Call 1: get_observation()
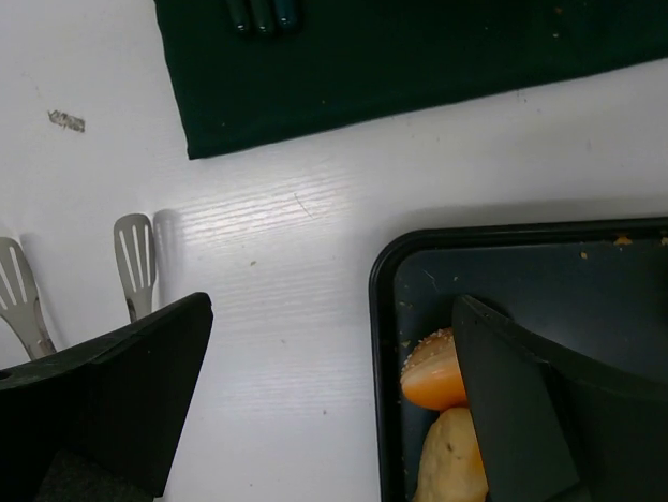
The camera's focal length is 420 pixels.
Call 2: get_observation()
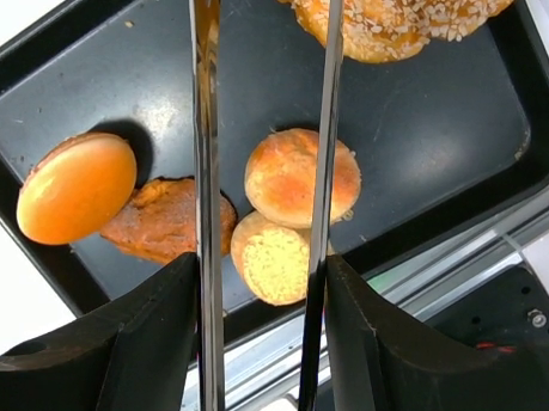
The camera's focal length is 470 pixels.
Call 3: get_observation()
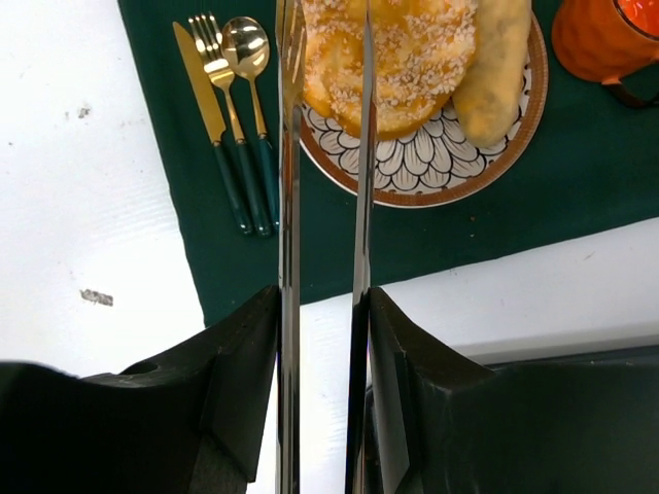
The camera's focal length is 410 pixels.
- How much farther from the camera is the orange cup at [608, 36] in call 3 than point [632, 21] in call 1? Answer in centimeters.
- 4.6 cm
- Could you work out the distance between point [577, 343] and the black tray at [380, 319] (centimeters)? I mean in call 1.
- 13.0 cm
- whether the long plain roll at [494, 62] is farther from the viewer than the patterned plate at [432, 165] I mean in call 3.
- No
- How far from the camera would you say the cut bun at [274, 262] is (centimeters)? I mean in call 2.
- 29.4 cm
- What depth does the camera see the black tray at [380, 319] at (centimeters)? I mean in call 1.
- 27.7 cm
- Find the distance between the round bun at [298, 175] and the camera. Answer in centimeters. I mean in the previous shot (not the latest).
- 26.4 cm
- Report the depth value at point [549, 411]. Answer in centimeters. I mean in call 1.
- 7.7 cm
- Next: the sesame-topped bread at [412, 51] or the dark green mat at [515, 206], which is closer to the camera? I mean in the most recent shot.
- The sesame-topped bread
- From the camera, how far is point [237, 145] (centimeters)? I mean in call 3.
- 34.5 cm
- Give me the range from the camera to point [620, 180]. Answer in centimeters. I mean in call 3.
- 34.1 cm
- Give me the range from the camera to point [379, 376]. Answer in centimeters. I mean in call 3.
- 10.8 cm
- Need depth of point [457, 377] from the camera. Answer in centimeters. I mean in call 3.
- 6.9 cm
